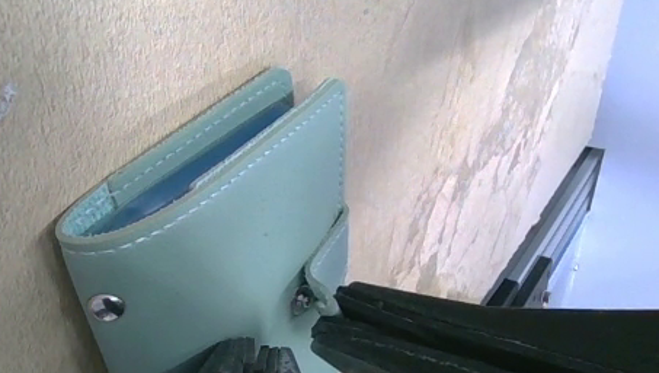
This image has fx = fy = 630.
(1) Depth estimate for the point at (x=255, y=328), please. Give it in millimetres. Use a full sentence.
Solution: Measured from the camera, the point at (x=255, y=328) is 147 millimetres away.
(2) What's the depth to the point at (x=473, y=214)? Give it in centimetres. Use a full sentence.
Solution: The range from the camera to the point at (x=473, y=214) is 35.1 centimetres.
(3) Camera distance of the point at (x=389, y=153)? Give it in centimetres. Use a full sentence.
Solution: From the lens, the point at (x=389, y=153) is about 23.0 centimetres away.
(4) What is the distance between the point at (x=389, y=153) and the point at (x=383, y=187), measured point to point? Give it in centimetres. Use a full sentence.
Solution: From the point at (x=389, y=153) to the point at (x=383, y=187) it is 1.2 centimetres.
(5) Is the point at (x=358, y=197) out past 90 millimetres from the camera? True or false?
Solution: True
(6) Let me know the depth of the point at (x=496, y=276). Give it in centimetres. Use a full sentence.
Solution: The estimated depth of the point at (x=496, y=276) from the camera is 44.7 centimetres.
